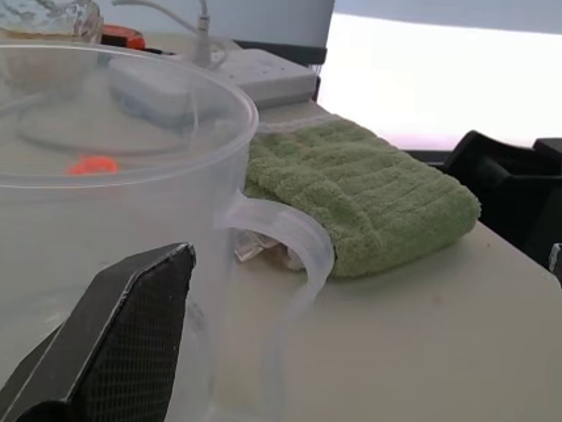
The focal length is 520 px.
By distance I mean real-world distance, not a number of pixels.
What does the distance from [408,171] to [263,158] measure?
0.316 ft

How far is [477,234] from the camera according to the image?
1.166 ft

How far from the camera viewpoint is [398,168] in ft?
1.113

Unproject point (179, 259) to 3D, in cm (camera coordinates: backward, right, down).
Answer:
(-8.9, -1.7, 0.8)

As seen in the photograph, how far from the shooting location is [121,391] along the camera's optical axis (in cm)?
6.5

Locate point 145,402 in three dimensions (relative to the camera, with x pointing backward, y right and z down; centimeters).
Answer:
(-7.2, -1.9, 2.7)

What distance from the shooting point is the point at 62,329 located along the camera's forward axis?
0.065 metres

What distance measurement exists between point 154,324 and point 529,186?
79.7cm

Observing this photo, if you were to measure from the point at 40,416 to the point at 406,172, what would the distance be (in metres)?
0.304

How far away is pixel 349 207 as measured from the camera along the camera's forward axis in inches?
11.44

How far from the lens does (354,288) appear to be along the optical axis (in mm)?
275

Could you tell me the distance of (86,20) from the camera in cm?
43.3

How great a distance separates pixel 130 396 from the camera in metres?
0.067

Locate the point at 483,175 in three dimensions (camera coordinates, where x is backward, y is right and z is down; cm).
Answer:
(-73.9, 28.8, -5.0)

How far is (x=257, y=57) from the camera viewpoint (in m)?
0.530
